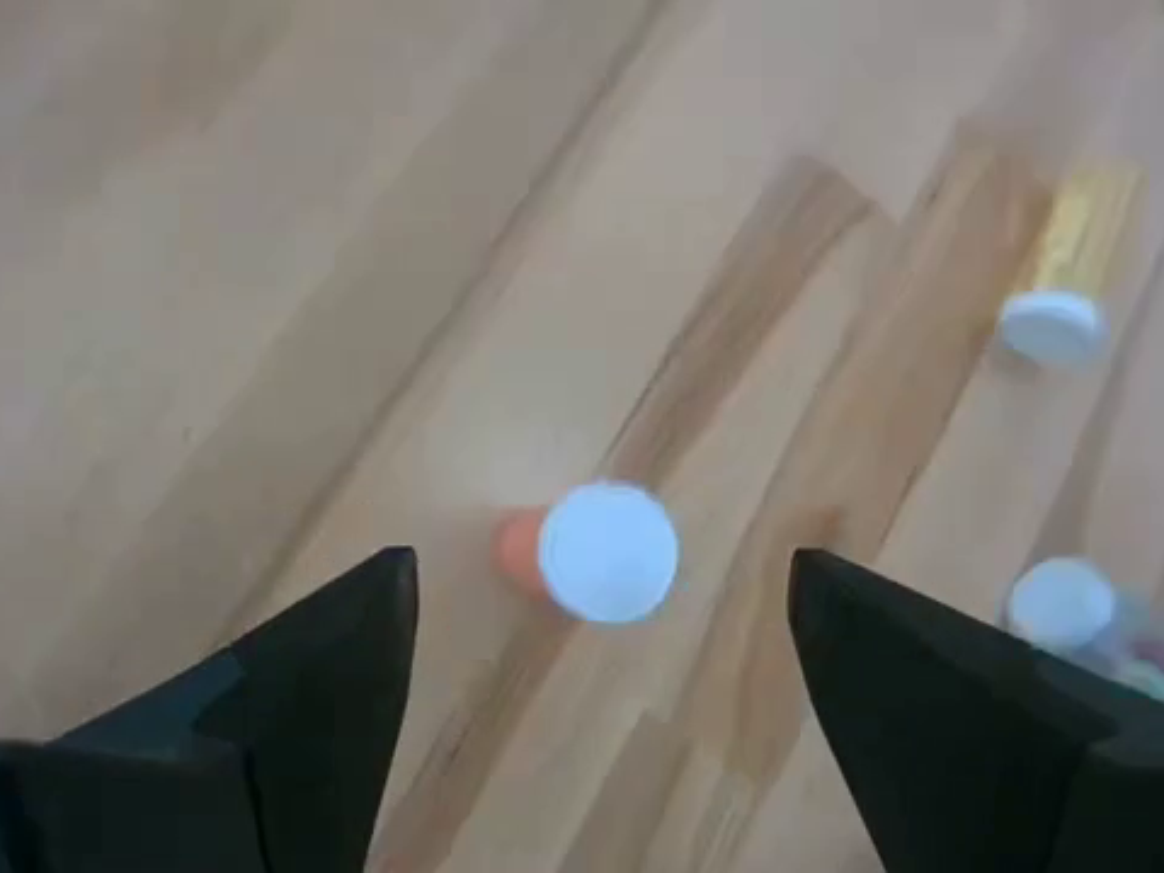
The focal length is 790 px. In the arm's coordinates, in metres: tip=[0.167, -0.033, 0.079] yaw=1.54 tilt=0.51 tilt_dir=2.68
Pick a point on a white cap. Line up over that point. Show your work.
White cap: at (607, 556)
Where the gripper would land: (555, 570)
Error right in the image ~ 0.010 m
Error up in the image ~ 0.002 m
Image right, in the arm's axes = (cos(yaw), sin(yaw)) = (cos(1.54), sin(1.54)) = (0.031, 1.000)
Image up, in the arm's axes = (-sin(yaw), cos(yaw)) = (-1.000, 0.031)
Move = error right * image right + error up * image up = 0.010 * (0.031, 1.000) + 0.002 * (-1.000, 0.031) = (-0.002, 0.010) m
Target = tip + move = (0.167, -0.033) + (-0.002, 0.010) = (0.165, -0.023) m
Distance to move = sqrt((-0.002)**2 + 0.010**2) = 0.010 m
Already lined up (within 0.02 m)? 0.010 < 0.02, so yes
